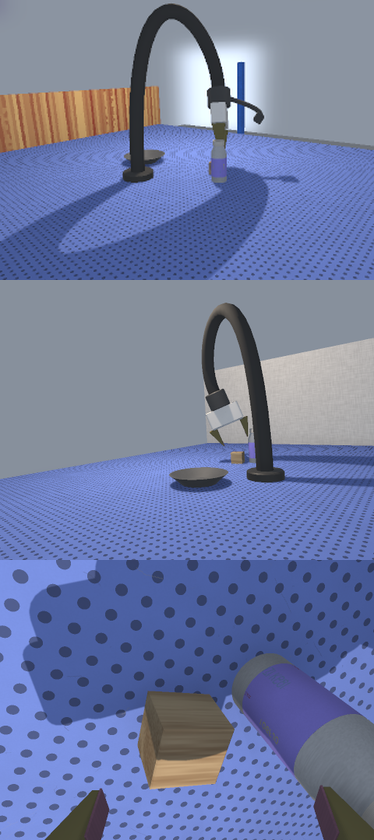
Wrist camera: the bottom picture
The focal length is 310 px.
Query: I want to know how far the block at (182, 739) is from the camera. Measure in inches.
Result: Roughly 6 in.
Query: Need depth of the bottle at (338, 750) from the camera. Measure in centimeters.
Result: Maybe 12 cm.
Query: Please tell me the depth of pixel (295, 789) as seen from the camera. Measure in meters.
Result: The depth is 0.27 m.
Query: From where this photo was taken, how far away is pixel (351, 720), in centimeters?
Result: It's roughly 12 cm from the lens.
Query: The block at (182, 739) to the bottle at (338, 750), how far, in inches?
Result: Straight line: 3 in.
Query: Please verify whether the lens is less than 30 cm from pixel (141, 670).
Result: Yes
